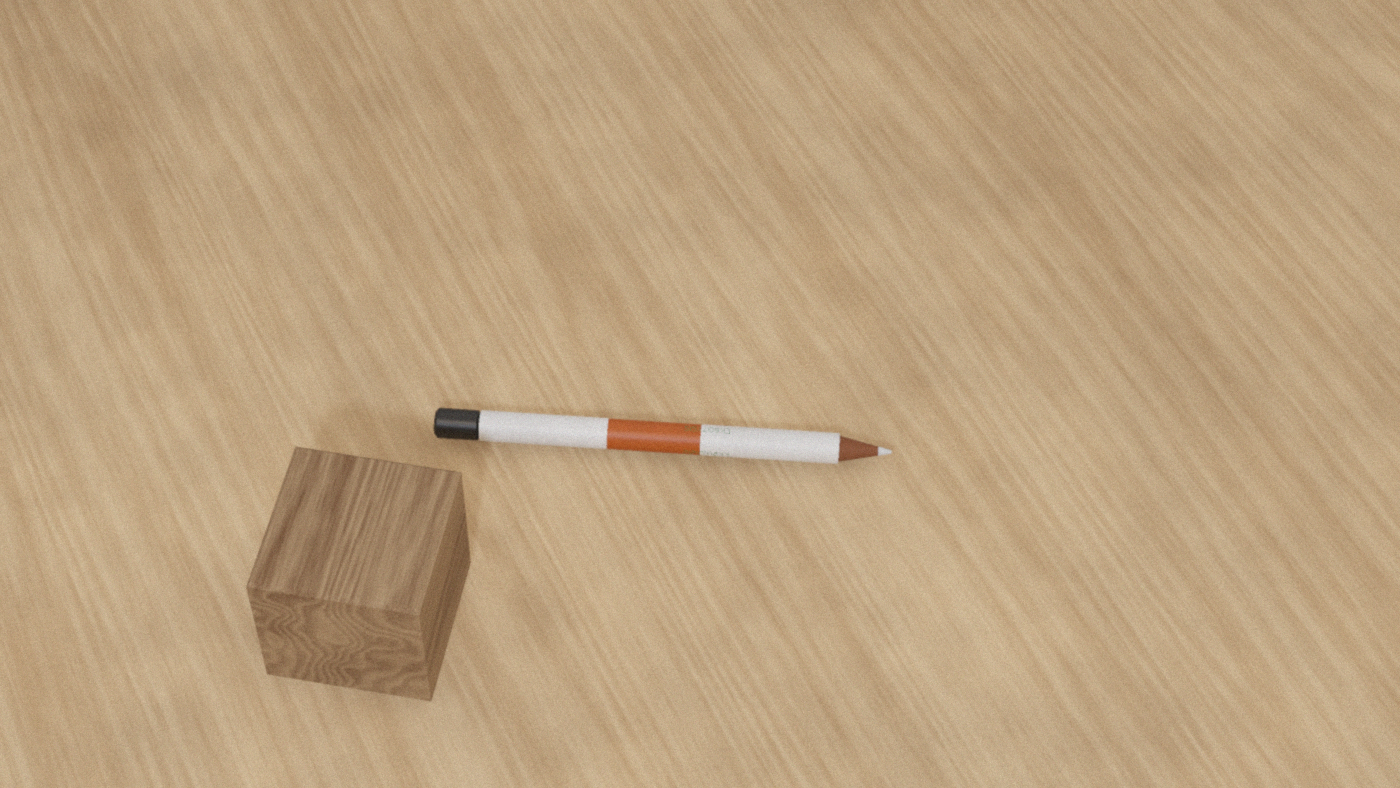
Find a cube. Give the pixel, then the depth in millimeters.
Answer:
(361, 573), 676 millimeters

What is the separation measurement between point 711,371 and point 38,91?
26.9 cm

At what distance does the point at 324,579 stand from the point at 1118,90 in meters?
0.36

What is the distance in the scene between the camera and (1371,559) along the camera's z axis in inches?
29.31

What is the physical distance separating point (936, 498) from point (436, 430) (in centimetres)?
15.9

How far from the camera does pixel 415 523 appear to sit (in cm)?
68.6

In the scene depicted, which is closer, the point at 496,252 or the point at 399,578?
the point at 399,578

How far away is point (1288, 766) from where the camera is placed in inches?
27.54

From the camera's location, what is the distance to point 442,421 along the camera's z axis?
0.76 meters

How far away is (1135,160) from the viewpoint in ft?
2.77

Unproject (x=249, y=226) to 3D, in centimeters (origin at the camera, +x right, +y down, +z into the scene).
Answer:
(-15.3, -5.7, 82.0)

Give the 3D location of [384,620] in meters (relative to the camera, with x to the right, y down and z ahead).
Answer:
(-0.088, 0.063, 0.675)

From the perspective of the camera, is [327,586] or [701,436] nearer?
[327,586]

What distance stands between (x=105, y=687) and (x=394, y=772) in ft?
0.30

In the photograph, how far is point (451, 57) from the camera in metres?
0.87

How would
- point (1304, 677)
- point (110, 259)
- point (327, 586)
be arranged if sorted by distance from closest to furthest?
point (327, 586)
point (1304, 677)
point (110, 259)

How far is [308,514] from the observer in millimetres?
688

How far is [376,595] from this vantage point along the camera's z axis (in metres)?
0.67
